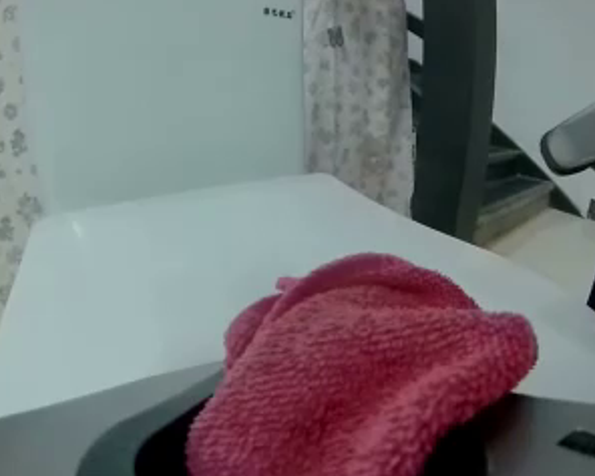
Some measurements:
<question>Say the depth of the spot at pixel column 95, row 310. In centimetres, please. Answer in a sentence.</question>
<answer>Seen from the camera, the spot at pixel column 95, row 310 lies at a depth of 16.9 cm.</answer>
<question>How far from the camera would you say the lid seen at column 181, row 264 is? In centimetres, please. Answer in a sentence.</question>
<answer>The estimated depth of the lid seen at column 181, row 264 from the camera is 21.7 cm.</answer>
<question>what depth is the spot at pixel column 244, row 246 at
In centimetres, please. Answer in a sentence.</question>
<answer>The camera depth at the spot at pixel column 244, row 246 is 24.2 cm.</answer>
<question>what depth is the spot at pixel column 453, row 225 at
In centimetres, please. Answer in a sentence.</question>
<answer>The depth of the spot at pixel column 453, row 225 is 80.6 cm.</answer>
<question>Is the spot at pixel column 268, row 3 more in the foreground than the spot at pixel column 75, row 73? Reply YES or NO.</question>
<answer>NO</answer>
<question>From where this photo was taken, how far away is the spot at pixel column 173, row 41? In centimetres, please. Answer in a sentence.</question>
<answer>From the viewpoint of this photo, the spot at pixel column 173, row 41 is 27.4 cm away.</answer>
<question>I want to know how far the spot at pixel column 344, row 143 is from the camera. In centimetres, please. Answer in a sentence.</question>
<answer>The spot at pixel column 344, row 143 is at a depth of 77.0 cm.</answer>
